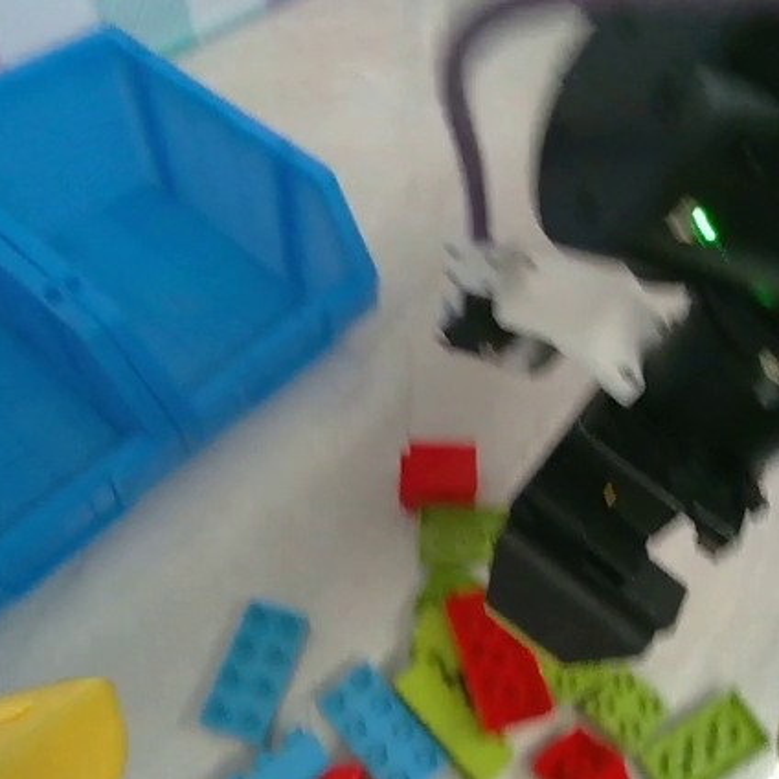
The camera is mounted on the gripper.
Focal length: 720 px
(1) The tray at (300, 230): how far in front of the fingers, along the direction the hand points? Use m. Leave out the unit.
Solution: 0.392
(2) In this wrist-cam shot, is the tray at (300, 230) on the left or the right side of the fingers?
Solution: left
